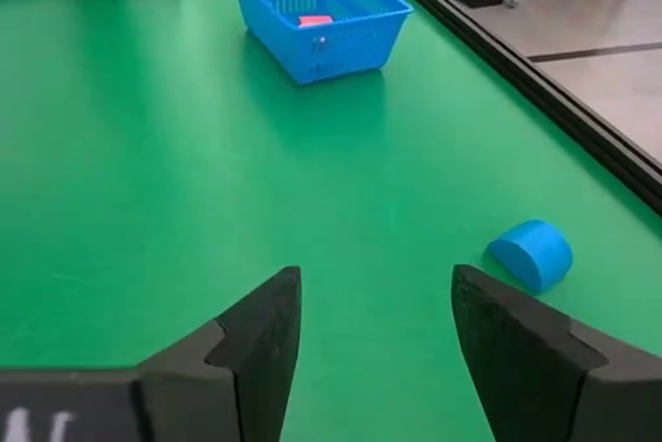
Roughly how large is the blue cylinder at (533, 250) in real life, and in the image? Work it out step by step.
Real size ≈ 3.9 cm
Edges: (509, 229), (563, 277)
Apparent size = √((563 - 509)² + (277 - 229)²) = 72 px
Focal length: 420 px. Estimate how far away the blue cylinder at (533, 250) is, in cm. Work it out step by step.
Distance from the camera = focal length · real size / apparent size = 420 · 3.9 / 72 = 22.8 cm
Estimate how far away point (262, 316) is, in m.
0.075
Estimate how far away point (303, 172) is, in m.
0.285
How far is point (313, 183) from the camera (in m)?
0.278
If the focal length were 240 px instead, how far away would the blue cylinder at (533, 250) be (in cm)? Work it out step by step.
Distance from the camera = focal length · real size / apparent size = 240 · 3.9 / 72 = 13.0 cm
